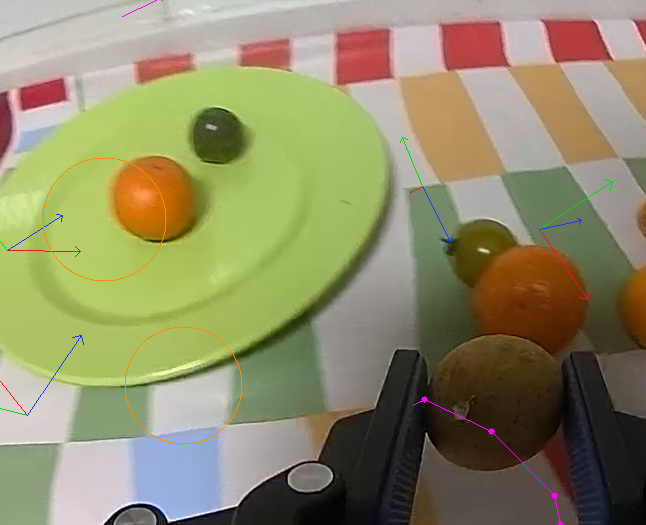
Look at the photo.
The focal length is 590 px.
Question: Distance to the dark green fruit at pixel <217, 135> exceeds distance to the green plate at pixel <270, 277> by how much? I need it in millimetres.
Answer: about 58 millimetres

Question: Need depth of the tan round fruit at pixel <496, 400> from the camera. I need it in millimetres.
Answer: about 106 millimetres

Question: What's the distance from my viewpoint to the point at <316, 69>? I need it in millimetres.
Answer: about 368 millimetres

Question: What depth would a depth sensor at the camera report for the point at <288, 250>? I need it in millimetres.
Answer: about 252 millimetres

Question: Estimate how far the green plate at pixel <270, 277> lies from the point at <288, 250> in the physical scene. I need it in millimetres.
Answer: about 17 millimetres

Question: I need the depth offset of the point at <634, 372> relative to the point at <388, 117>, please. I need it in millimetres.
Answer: about -134 millimetres

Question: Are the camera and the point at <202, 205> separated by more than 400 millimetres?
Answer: no

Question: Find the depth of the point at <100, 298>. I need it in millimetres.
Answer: about 256 millimetres

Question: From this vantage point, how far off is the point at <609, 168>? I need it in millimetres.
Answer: about 276 millimetres

